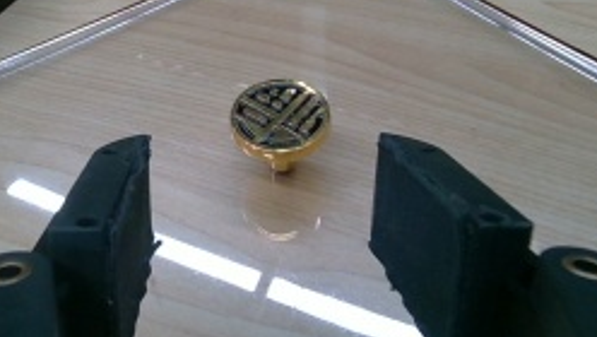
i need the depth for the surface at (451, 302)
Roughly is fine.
around 3 inches
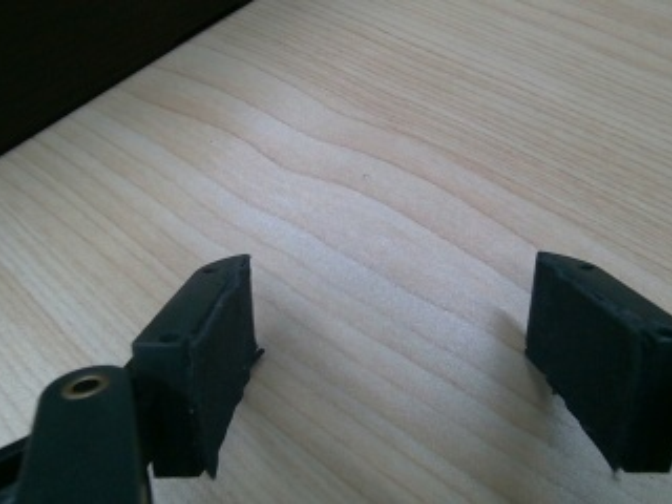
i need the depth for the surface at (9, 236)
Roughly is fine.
around 5 inches
